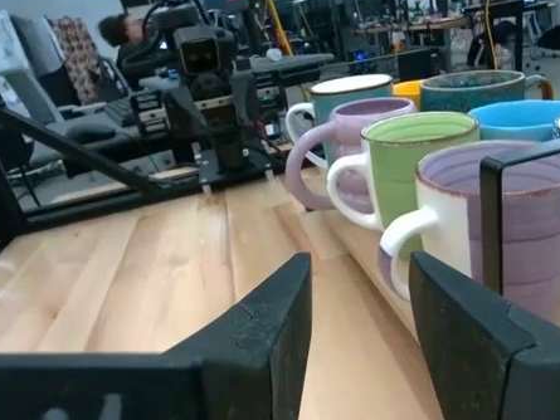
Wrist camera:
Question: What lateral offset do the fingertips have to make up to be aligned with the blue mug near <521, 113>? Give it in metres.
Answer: right by 0.161

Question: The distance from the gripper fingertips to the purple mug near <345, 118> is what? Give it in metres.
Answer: 0.271

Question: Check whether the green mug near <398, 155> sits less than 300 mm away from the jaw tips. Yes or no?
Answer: yes

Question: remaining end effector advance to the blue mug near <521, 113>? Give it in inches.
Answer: 10.4

